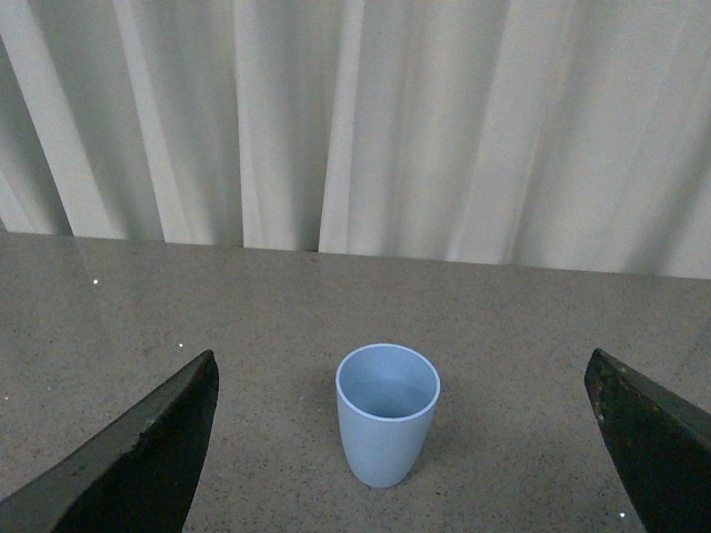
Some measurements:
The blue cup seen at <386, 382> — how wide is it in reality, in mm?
~67 mm

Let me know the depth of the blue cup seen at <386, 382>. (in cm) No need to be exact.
~38 cm

